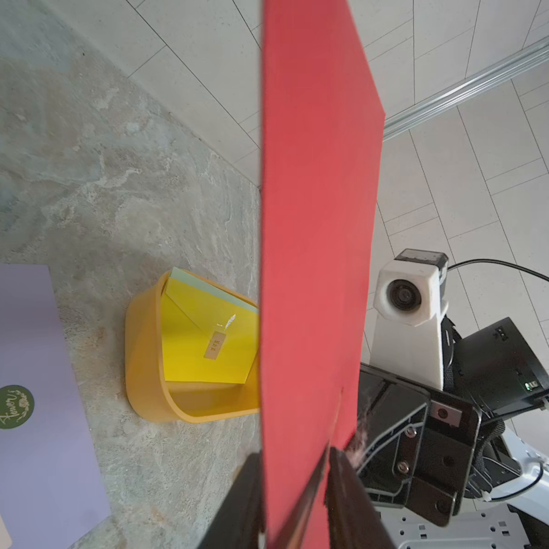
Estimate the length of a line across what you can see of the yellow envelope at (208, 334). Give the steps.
True span: about 13.4 cm
Edges: (207, 381), (211, 284)
Span in the image = sqrt((211 - 207)^2 + (381 - 284)^2) = 97 px
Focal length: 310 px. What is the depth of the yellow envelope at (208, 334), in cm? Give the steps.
Depth = focal length * true span / span in the image = 310 * 13.4 / 97 = 42.8 cm
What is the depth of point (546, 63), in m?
0.71
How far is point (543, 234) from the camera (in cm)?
70.8
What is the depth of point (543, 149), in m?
0.71
